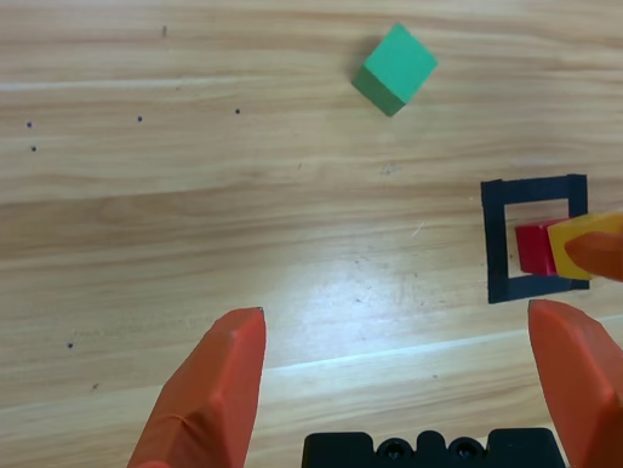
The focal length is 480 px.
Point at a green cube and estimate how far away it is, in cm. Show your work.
Position in the image: (394, 68)
Endpoints: (370, 100), (420, 42)
Size in the image = sqrt((420 - 370)^2 + (100 - 42)^2) = 77 px
Real size ≈ 5.3 cm
Depth = focal length * real size / size in the image = 480 * 5.3 / 77 = 33.0 cm
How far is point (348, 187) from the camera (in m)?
0.370
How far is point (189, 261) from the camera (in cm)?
34.9
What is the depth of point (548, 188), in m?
0.410
